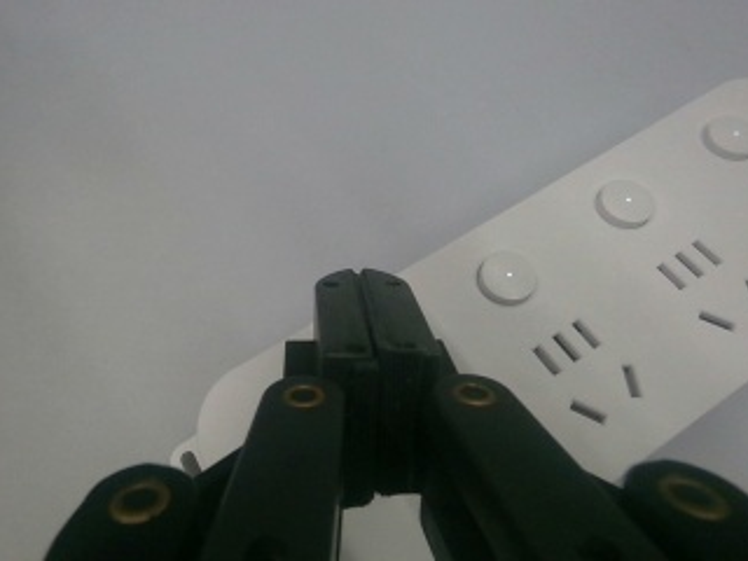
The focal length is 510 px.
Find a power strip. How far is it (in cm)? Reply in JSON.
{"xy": [611, 298], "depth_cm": 13.0}
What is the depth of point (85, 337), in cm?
16.9
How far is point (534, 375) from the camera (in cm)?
12.3
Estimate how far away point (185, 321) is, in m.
0.170
